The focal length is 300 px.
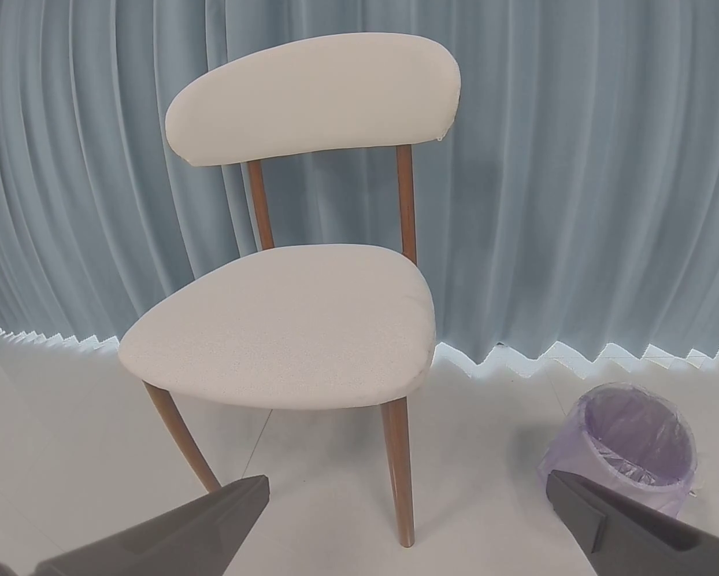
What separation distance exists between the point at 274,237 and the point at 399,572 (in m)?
0.741

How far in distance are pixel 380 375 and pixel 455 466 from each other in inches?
18.84

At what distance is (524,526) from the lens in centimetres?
40.9

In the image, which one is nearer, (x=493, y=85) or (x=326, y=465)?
(x=493, y=85)

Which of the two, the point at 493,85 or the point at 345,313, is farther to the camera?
the point at 493,85

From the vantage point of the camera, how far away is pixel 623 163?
1.770ft

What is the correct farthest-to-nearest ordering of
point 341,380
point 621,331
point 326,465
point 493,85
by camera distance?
point 621,331 > point 326,465 > point 493,85 > point 341,380

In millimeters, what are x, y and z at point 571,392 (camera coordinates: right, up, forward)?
(602, -286, 686)

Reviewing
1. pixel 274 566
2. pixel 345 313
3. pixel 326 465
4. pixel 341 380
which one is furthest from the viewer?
pixel 326 465

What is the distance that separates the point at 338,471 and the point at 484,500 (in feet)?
1.060

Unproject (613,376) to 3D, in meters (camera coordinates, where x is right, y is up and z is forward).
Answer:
(0.794, -0.257, 0.708)

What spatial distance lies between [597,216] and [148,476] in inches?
52.71

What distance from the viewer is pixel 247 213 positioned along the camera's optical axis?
72.0cm

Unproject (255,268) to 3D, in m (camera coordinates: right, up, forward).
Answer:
(-0.171, 0.034, 0.489)

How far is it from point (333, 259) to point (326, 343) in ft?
0.725

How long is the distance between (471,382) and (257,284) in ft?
2.106

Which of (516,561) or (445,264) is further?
(445,264)

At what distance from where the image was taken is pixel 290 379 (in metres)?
0.258

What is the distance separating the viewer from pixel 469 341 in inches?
31.76

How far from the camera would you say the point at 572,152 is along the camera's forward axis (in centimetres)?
53.1

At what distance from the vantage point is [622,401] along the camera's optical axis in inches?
15.53

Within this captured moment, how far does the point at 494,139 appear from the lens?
566 millimetres

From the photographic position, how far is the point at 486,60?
504 mm
